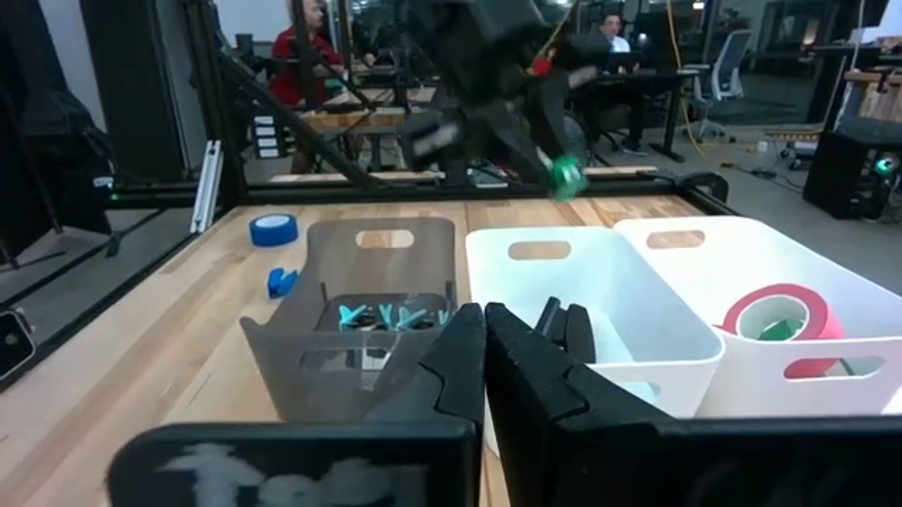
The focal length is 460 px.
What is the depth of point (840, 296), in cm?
33.6
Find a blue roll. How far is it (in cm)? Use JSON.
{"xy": [274, 227], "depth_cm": 59.2}
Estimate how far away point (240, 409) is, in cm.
32.7
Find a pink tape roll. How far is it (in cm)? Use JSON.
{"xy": [781, 302], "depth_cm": 30.8}
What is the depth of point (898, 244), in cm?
252.8
